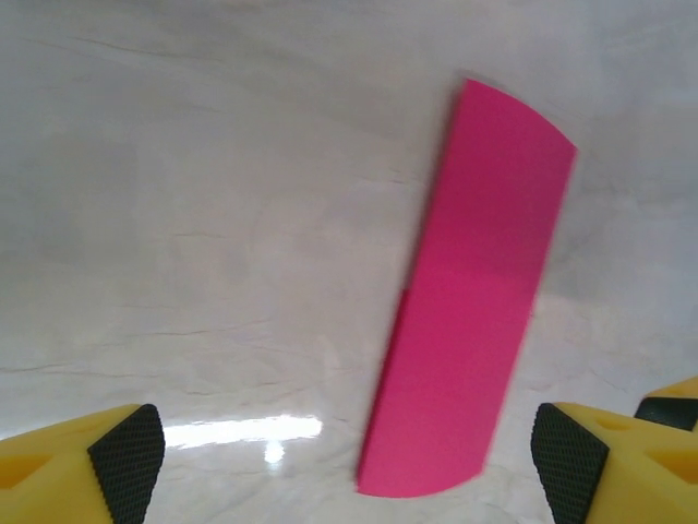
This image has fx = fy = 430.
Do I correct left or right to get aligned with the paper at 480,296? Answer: Right.
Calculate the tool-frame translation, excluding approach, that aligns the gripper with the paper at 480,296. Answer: 0.071 meters to the right, then 0.040 meters down.
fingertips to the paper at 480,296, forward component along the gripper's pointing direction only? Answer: ~0.124 meters.
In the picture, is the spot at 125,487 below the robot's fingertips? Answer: Yes.
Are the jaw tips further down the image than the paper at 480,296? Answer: Yes.
